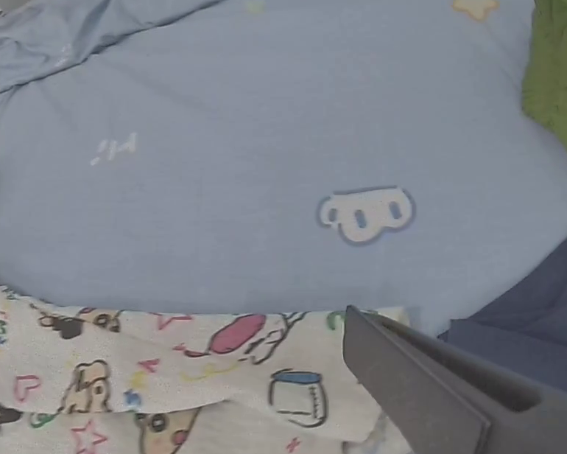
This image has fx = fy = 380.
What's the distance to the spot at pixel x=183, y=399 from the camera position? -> 18.9 cm
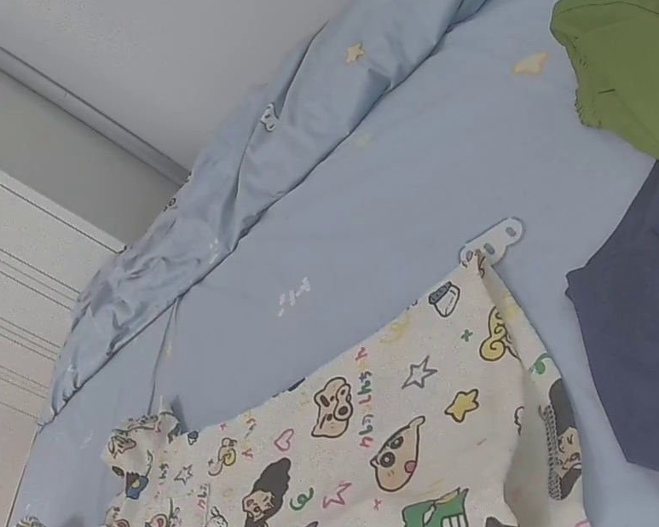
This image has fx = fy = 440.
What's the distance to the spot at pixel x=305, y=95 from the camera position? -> 65.0 cm
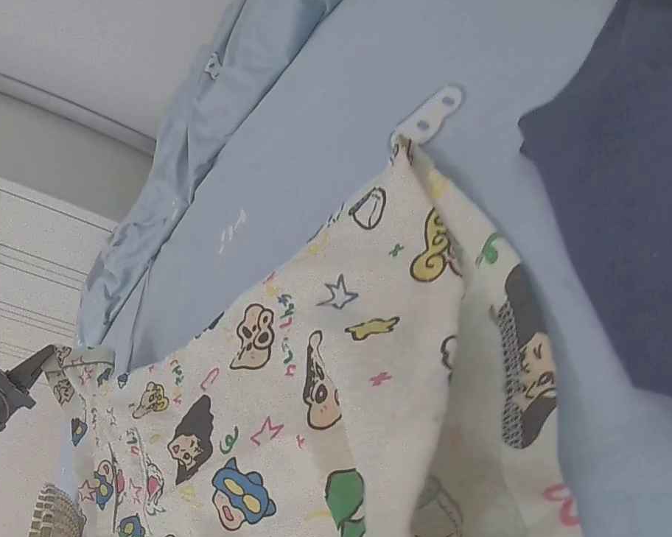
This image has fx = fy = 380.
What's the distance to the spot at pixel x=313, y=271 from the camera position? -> 23.4 cm
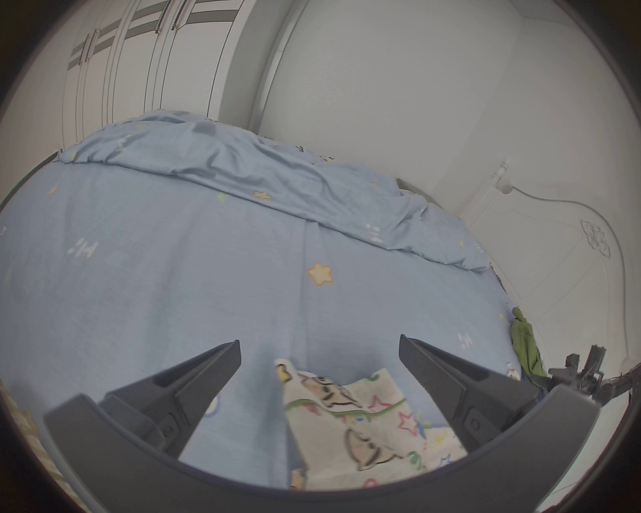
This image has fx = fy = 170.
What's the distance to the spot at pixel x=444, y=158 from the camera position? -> 115.3 cm
